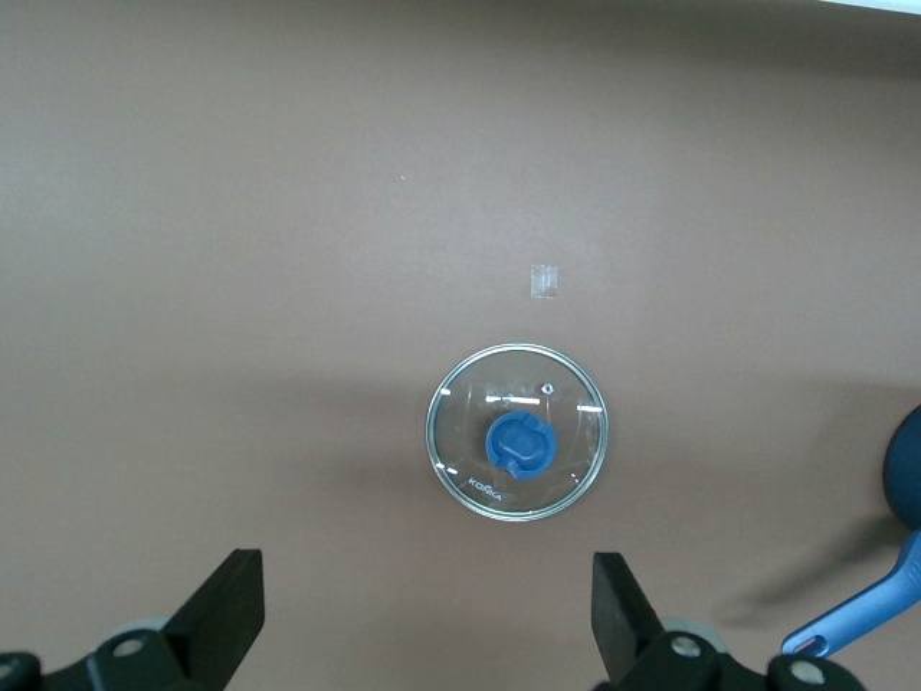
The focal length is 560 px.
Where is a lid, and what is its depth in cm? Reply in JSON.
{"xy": [518, 449], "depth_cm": 47.7}
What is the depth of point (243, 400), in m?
0.529
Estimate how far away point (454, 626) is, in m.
0.552
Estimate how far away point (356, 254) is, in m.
0.516
